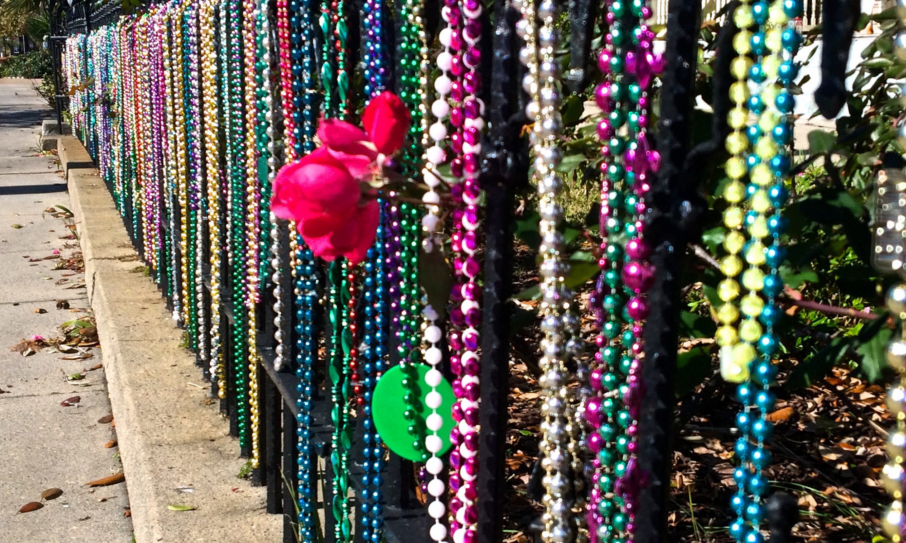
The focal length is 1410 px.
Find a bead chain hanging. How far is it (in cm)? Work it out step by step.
Location: (169, 154)
Edge pixels: (164, 7), (175, 319)
Apparent span = √((175 − 164)² + (319 − 7)²) = 312 px
Actual span ≈ 42.4 cm
Depth = focal length × actual span ÷ apparent span = 1410 × 42.4 ÷ 312 = 191.6 cm
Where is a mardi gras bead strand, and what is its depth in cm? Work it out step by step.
Location: (182, 164)
Edge pixels: (176, 9), (185, 324)
Apparent span = √((185 − 176)² + (324 − 9)²) = 315 px
Actual span ≈ 40.3 cm
Depth = focal length × actual span ÷ apparent span = 1410 × 40.3 ÷ 315 = 180.4 cm
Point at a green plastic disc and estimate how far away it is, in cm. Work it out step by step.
Location: (397, 407)
Edge pixels: (387, 370), (438, 455)
Apparent span = √((438 − 387)² + (455 − 370)²) = 99 px
Actual span ≈ 6.4 cm
Depth = focal length × actual span ÷ apparent span = 1410 × 6.4 ÷ 99 = 91.2 cm
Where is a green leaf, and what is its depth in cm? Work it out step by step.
Location: (436, 278)
Edge pixels: (430, 251), (442, 318)
Apparent span = √((442 − 430)² + (318 − 251)²) = 68 px
Actual span ≈ 4.1 cm
Depth = focal length × actual span ÷ apparent span = 1410 × 4.1 ÷ 68 = 85.0 cm
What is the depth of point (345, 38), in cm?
102.3
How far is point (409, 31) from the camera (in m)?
0.896
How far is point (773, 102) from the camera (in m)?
0.633
